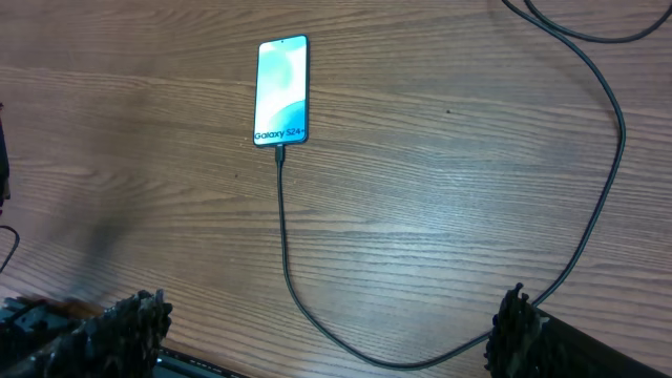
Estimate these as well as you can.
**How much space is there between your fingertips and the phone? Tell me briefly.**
Straight-line range from the fingertips to the phone: 39.2 centimeters.

